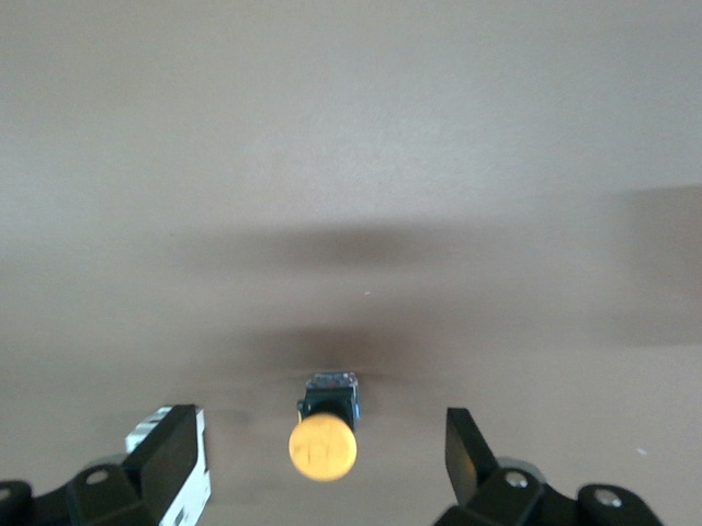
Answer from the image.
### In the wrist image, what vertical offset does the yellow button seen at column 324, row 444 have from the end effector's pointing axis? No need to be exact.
down by 5 cm

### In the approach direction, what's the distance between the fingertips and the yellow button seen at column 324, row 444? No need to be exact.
7 cm

